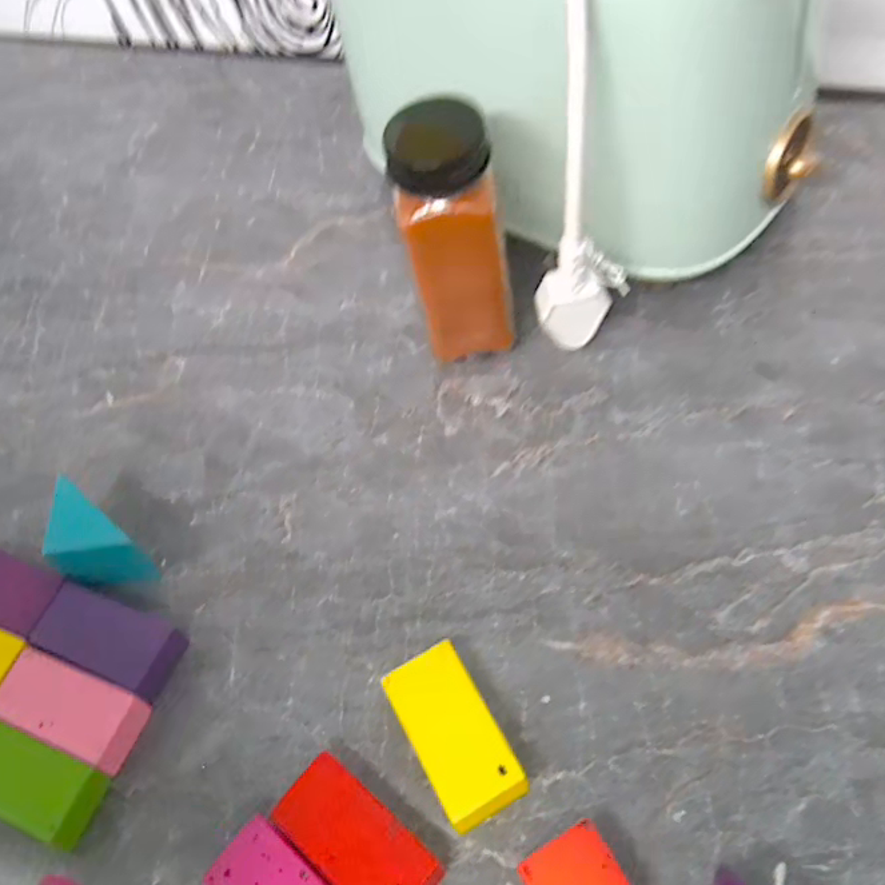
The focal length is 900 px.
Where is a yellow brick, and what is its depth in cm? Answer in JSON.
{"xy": [477, 774], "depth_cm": 32.0}
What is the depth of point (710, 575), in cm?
35.9
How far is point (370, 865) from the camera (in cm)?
31.0
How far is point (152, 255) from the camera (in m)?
0.514
